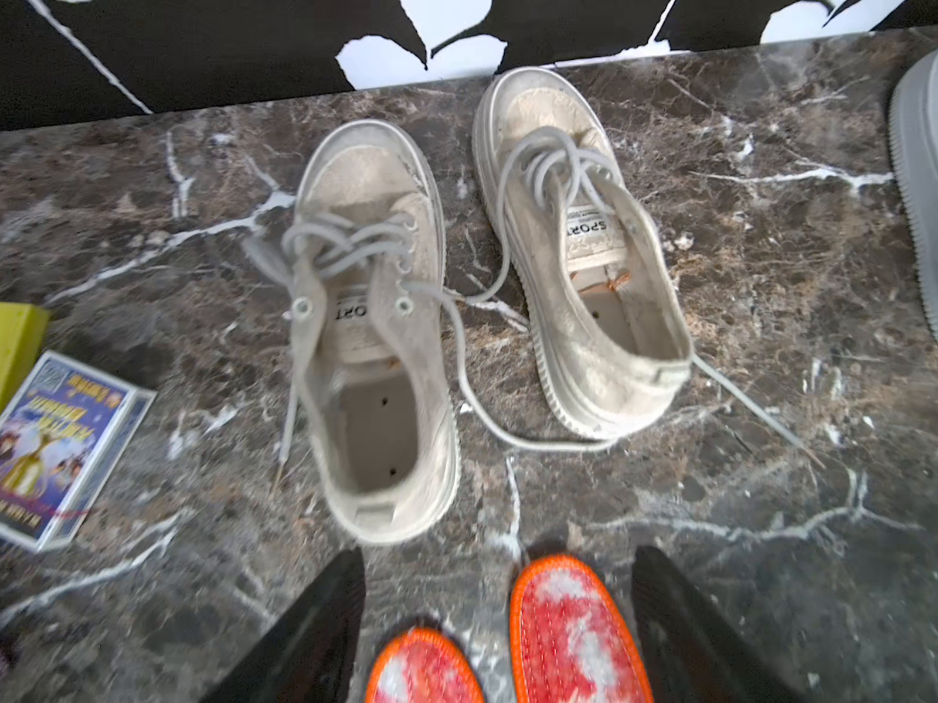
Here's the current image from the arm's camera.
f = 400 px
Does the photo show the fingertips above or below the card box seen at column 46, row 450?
Below
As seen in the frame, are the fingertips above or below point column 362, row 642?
Above
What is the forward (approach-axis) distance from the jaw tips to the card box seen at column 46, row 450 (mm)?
About 109mm
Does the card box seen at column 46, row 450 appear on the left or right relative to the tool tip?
Left
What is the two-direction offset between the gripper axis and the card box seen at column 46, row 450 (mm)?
Left by 250mm; down by 64mm
